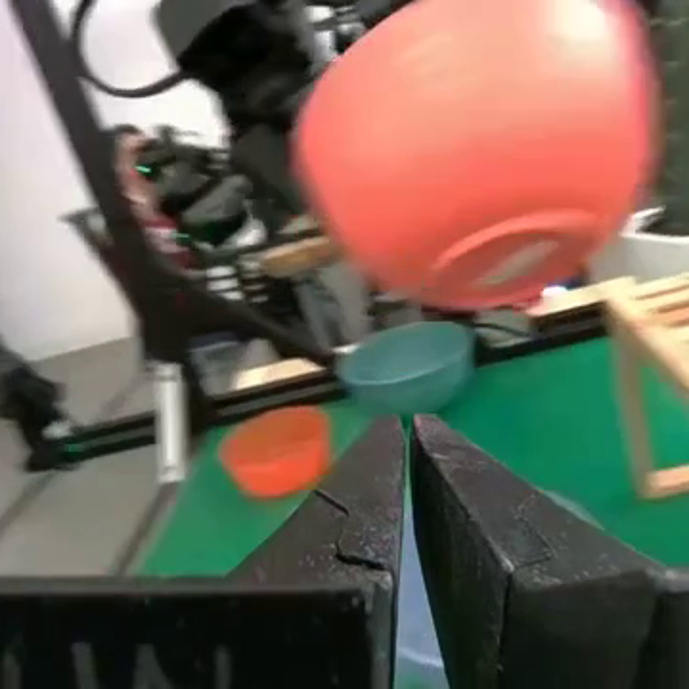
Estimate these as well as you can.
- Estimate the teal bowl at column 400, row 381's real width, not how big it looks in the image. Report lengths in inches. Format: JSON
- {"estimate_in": 5.6}
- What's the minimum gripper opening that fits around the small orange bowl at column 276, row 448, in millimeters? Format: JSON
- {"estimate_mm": 107}
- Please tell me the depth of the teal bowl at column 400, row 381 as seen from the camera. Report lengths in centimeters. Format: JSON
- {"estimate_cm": 61.6}
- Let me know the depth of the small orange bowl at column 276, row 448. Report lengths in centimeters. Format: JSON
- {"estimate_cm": 65.4}
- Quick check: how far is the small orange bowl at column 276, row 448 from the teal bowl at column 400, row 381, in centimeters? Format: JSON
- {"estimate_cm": 15.2}
